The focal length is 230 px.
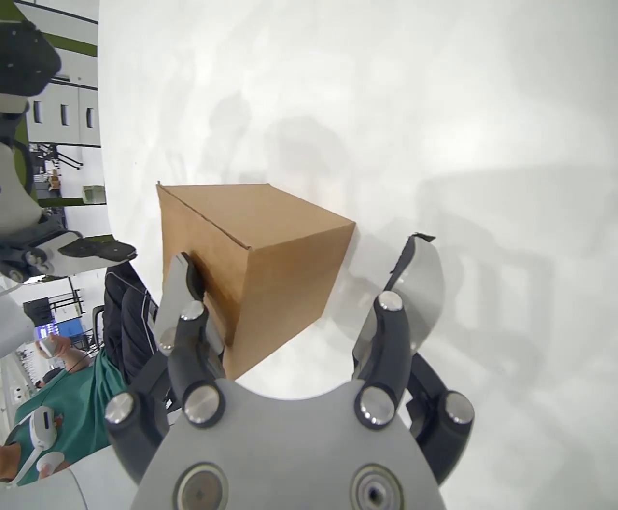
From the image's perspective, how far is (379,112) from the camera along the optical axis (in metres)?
0.121

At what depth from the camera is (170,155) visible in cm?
29.2

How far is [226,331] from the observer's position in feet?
0.385

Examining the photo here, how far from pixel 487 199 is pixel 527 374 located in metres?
0.085

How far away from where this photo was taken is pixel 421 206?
11.7cm

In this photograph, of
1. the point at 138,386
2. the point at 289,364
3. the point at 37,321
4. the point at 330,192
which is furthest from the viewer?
the point at 37,321

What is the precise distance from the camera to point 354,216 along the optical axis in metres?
0.144

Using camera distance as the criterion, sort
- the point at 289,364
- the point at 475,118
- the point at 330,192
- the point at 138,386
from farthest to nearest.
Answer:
the point at 289,364 > the point at 330,192 > the point at 475,118 > the point at 138,386

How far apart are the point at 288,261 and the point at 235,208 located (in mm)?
43

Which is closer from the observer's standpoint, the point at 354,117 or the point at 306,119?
the point at 354,117

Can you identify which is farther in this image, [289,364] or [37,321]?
[37,321]

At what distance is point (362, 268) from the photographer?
14.7 cm

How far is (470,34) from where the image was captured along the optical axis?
88 mm

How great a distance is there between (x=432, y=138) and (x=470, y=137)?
16 millimetres

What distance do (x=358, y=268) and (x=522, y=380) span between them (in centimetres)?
9.8

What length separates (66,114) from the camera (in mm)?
1213

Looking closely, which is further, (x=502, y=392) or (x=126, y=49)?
(x=126, y=49)

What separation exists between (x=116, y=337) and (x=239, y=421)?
3.317 ft

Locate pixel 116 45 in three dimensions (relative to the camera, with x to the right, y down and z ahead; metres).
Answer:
(-0.285, -0.320, 0.345)

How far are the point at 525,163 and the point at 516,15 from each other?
0.190 ft

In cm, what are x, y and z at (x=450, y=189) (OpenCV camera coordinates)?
(7.3, -2.7, 10.7)

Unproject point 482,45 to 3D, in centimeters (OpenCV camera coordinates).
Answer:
(7.8, -8.4, 8.6)

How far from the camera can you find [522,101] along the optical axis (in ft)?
0.271
